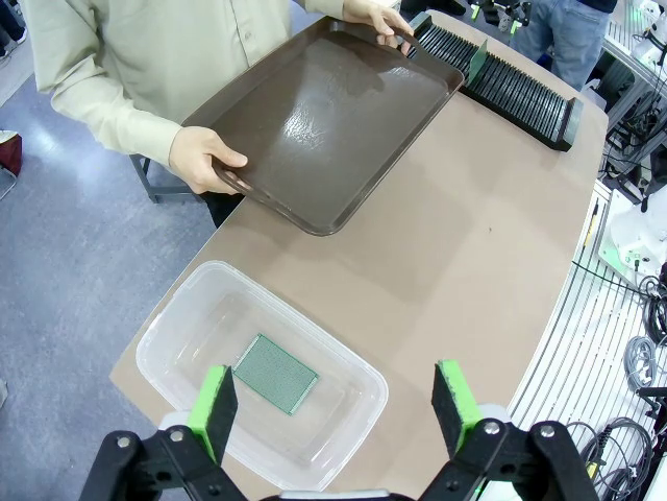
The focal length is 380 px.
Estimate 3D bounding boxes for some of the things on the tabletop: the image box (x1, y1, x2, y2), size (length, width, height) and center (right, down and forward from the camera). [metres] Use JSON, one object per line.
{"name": "clear plastic container", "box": [137, 262, 388, 491], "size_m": [0.331, 0.214, 0.098], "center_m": [-0.107, 0.186, 0.519]}

